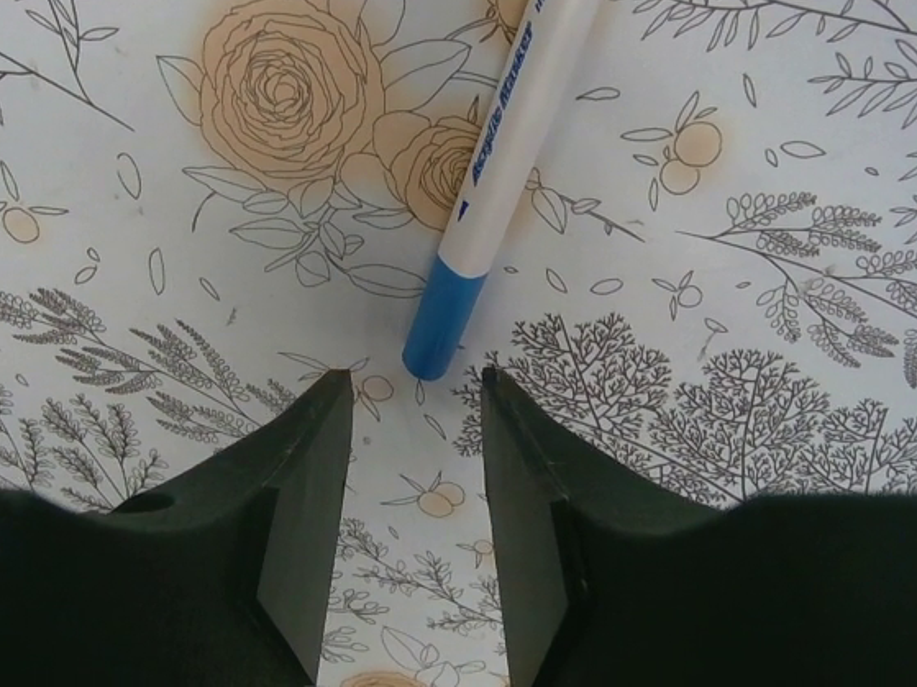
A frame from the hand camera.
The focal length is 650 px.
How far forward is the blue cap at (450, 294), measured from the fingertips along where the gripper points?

1.5 centimeters ahead.

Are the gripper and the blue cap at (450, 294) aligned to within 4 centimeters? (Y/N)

Y

